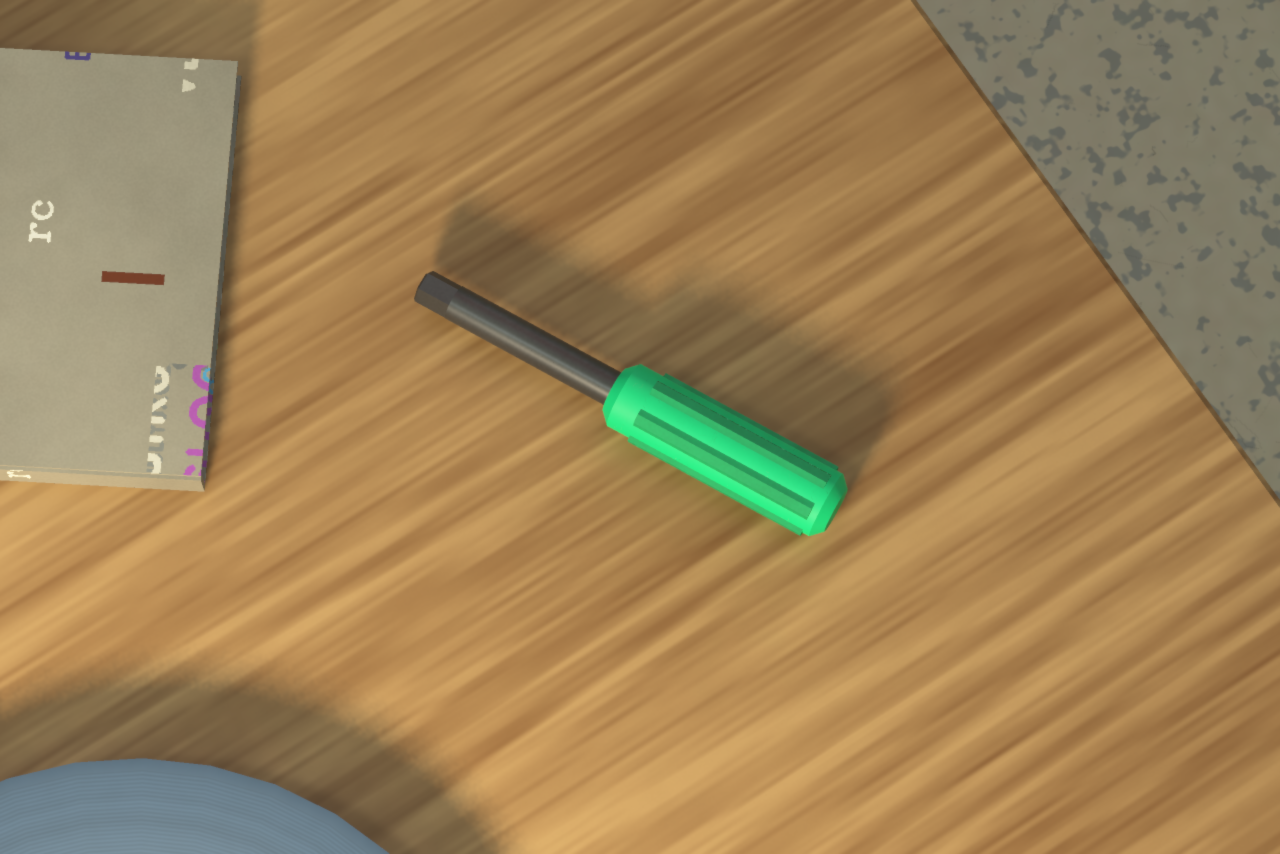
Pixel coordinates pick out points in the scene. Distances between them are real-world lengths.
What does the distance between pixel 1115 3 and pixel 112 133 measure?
0.841m

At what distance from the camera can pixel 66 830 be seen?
3.383 ft

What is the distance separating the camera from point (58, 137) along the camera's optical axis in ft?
3.568

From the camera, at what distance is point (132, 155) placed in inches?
42.76

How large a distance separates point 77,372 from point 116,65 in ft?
0.290

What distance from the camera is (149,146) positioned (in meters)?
1.087

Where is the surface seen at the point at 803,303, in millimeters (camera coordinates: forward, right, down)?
(1089, 45, -34)

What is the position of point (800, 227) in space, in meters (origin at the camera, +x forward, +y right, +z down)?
(1.095, 0.044, -0.055)

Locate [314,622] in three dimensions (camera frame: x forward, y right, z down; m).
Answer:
(1.062, -0.087, 0.052)

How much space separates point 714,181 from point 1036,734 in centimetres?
17.6

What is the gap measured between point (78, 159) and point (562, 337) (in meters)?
0.140

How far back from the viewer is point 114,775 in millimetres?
1031

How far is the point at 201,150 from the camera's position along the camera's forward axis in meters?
1.087

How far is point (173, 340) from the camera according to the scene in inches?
42.18

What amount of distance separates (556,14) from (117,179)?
0.131 meters

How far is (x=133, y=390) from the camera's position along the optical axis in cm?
106.7

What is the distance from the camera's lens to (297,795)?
1029 mm

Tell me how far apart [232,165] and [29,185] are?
0.183 ft
